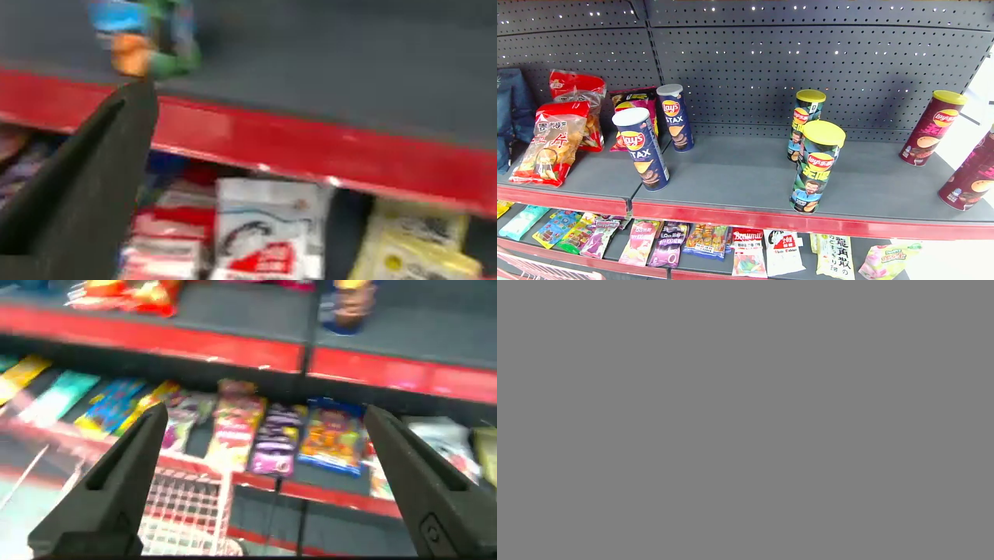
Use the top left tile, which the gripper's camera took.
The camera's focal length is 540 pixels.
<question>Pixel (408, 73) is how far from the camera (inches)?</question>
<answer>15.1 inches from the camera.</answer>
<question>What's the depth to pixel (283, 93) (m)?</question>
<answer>Estimated at 0.381 metres.</answer>
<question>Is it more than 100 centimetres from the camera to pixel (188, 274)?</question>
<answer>No.</answer>
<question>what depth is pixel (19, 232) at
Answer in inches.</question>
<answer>Around 3.6 inches.</answer>
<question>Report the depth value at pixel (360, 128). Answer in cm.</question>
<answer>The camera is 34.6 centimetres from pixel (360, 128).</answer>
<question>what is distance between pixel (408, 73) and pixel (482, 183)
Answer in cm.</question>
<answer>About 10.1 centimetres apart.</answer>
